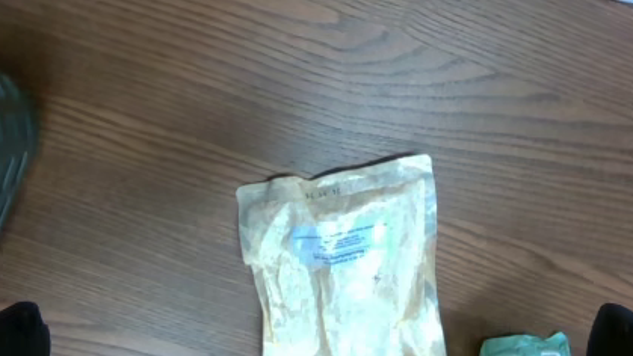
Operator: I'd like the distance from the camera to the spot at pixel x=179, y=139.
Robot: 0.363 meters
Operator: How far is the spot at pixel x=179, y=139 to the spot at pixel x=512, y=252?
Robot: 0.283 meters
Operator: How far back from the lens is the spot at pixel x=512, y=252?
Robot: 0.411 meters
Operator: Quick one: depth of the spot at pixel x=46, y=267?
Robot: 0.367 meters
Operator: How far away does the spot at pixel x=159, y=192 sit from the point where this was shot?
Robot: 0.367 meters
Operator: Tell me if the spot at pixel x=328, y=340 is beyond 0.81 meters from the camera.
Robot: No
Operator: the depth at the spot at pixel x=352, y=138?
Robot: 0.379 meters
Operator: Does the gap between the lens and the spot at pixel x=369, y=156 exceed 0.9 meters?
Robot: No
